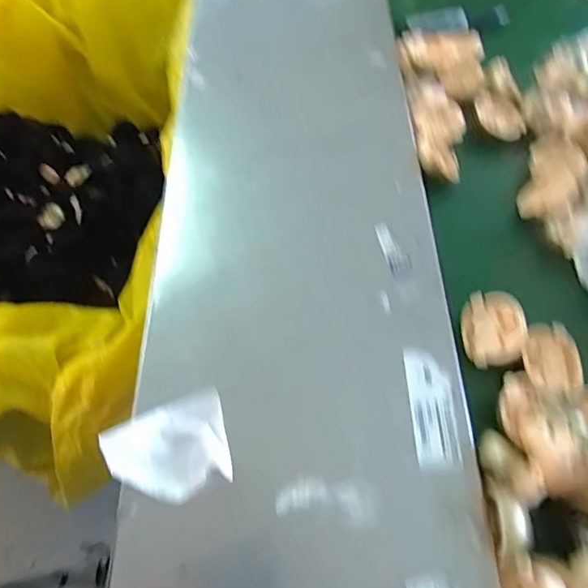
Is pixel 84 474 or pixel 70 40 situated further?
pixel 70 40

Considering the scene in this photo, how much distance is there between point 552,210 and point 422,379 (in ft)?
0.68

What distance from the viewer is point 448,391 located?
1.205 ft

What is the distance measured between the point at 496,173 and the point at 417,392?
25.9 centimetres

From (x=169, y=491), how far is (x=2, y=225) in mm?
553

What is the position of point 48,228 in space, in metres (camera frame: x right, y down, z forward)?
(-0.375, -0.100, 0.707)

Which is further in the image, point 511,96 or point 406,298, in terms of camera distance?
point 511,96

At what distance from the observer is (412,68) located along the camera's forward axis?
534mm

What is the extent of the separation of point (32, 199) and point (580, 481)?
2.514ft

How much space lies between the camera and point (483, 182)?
0.49 m

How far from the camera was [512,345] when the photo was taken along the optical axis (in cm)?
38.5

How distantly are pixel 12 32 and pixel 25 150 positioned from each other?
18.9 centimetres

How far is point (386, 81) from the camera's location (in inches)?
20.45

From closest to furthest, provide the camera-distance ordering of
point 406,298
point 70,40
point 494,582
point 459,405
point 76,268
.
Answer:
point 494,582
point 459,405
point 406,298
point 76,268
point 70,40

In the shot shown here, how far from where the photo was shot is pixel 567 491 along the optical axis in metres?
0.34

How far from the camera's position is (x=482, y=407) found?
0.38 m

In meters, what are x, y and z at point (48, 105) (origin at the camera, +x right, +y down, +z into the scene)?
(-0.428, -0.329, 0.798)

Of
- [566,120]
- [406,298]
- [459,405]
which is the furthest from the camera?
[566,120]

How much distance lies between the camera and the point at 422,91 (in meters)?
0.53

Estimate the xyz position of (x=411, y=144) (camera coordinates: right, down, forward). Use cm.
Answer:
(11.3, -14.6, 47.5)

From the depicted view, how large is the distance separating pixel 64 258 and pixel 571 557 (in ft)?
2.13

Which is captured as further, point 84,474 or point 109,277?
point 109,277

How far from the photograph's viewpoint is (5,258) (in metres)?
0.66
